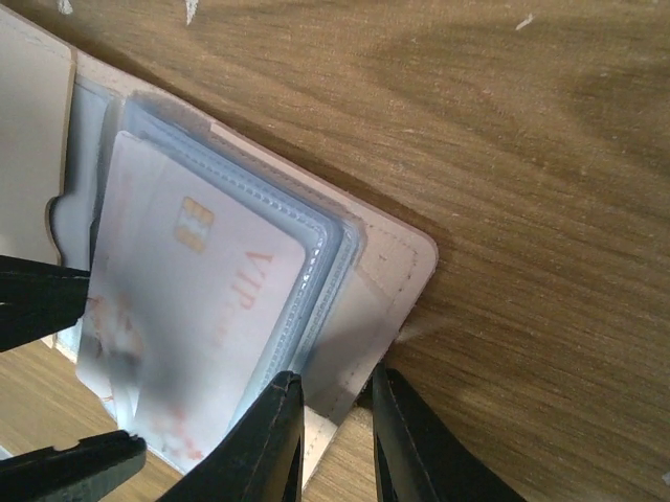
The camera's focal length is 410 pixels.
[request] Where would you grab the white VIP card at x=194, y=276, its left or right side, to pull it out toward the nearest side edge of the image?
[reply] left
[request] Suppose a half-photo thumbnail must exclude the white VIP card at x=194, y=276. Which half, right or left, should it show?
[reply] right
